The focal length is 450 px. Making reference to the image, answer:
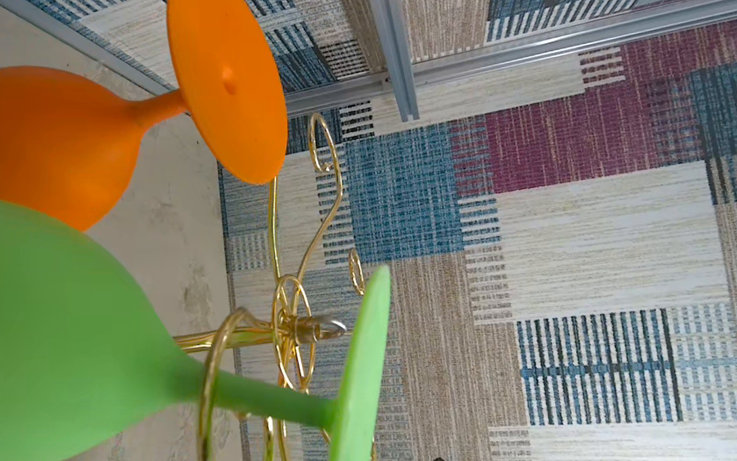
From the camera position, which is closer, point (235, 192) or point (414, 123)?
point (414, 123)

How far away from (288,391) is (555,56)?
2.731 feet

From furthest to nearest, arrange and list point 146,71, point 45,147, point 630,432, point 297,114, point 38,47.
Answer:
point 297,114 > point 630,432 > point 146,71 > point 38,47 > point 45,147

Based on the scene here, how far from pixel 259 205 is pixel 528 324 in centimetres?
52.8

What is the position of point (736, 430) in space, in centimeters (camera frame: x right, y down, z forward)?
(53.3, 27.5, 71.2)

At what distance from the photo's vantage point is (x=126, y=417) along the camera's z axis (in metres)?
0.099

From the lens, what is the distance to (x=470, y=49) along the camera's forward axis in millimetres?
797

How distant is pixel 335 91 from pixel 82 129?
69.6 centimetres

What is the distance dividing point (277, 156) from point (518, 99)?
27.69 inches

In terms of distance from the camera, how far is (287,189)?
0.875m

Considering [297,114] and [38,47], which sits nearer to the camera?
[38,47]

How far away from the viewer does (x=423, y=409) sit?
796 millimetres

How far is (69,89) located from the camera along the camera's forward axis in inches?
7.22

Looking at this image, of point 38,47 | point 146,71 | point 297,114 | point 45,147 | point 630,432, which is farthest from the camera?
point 297,114

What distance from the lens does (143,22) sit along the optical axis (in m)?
0.580

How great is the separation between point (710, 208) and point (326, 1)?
635mm

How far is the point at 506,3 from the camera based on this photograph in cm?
67.2

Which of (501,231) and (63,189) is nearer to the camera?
(63,189)

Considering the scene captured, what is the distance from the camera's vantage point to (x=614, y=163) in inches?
30.42

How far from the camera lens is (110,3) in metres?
0.533

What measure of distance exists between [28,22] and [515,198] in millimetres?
711

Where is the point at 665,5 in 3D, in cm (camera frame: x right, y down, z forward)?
(44.4, -31.7, 75.1)

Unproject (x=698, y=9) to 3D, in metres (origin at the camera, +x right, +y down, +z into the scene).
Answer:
(0.491, -0.308, 0.752)
